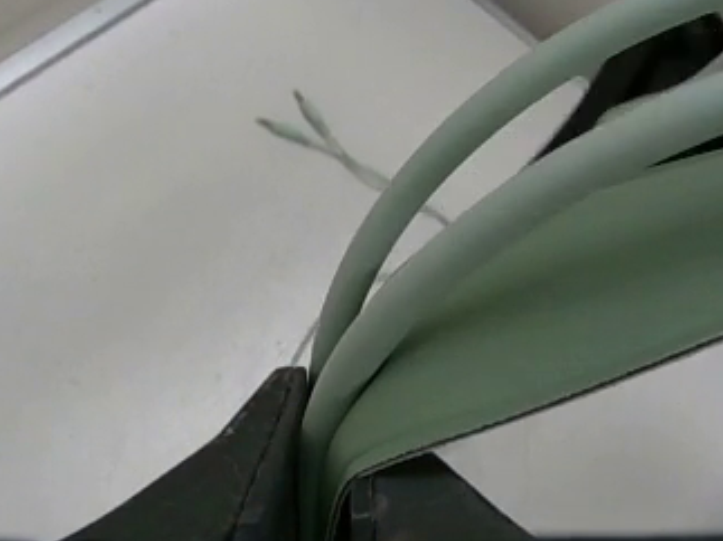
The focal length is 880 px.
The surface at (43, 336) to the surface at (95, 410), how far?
approx. 0.064 metres

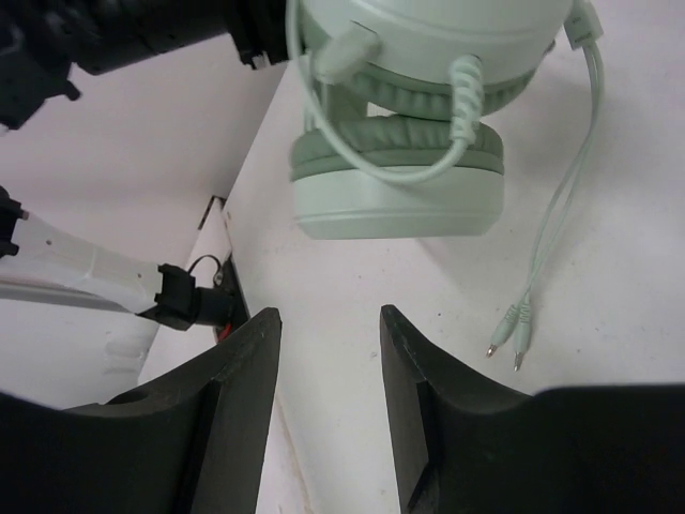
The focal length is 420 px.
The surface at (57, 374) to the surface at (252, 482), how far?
approx. 1.283 metres

